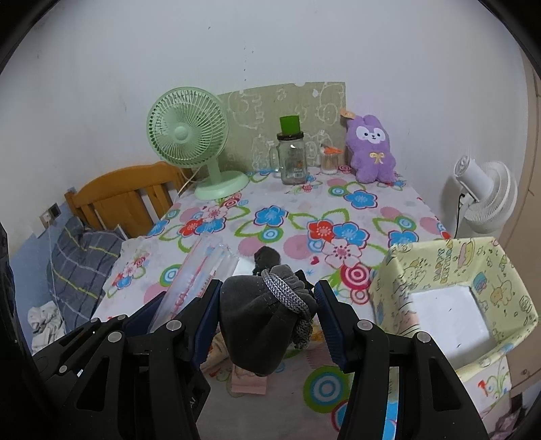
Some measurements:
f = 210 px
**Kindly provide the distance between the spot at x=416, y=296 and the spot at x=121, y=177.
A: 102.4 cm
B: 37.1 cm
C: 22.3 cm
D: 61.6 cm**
A: 102.4 cm

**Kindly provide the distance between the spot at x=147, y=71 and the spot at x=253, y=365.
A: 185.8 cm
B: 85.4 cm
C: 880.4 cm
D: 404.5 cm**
B: 85.4 cm

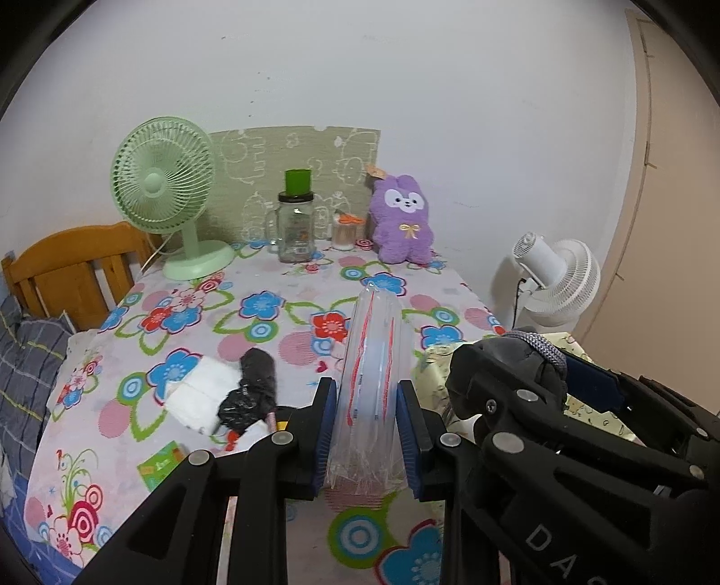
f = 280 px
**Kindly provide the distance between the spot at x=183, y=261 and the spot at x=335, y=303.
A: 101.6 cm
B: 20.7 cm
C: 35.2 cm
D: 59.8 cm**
C: 35.2 cm

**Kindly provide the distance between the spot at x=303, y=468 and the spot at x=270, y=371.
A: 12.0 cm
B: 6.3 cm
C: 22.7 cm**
C: 22.7 cm

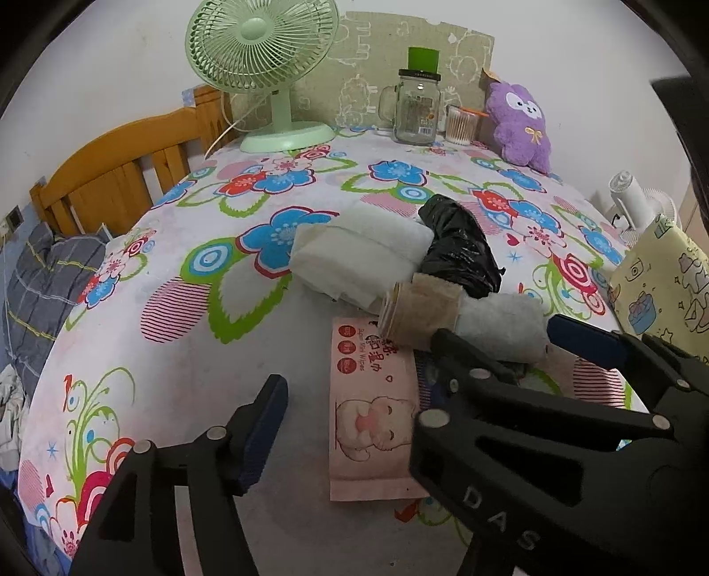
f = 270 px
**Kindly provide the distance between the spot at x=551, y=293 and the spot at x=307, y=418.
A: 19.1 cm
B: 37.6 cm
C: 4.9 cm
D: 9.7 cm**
A: 19.1 cm

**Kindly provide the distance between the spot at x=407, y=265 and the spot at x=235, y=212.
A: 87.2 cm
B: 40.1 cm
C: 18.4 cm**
C: 18.4 cm

